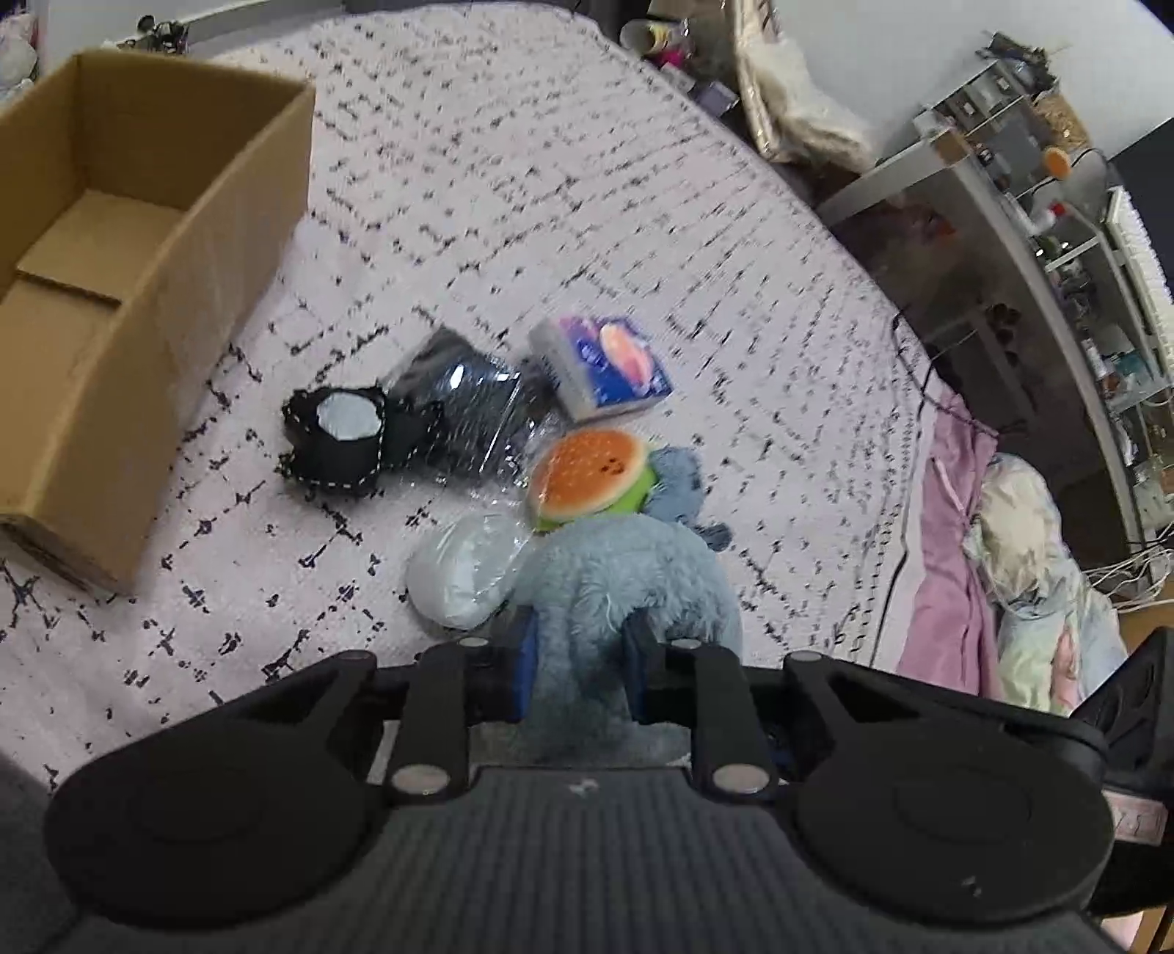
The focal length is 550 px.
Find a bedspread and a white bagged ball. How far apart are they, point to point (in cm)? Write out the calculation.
Bedspread: at (514, 184), depth ~ 31.5 cm
White bagged ball: at (463, 580), depth ~ 17.3 cm
Difference in the image plane ~ 22.8 cm
Depth difference = 31.5 - 17.3 = 14.2 cm
Total distance = sqrt(difference in the image plane**2 + depth difference**2) = sqrt(22.8**2 + 14.2**2) = 26.9 cm
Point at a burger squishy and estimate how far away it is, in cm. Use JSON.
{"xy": [591, 478], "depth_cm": 22.2}
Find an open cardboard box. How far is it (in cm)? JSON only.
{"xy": [177, 279], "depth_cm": 12.0}
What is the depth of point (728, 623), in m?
0.150
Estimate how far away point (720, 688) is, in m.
0.084
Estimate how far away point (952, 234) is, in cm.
71.8
